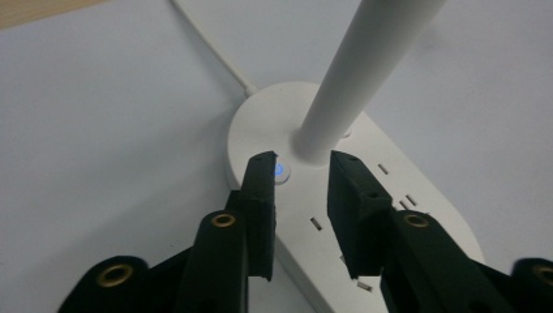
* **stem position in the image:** [365, 72]
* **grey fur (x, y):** No grey fur in this image.
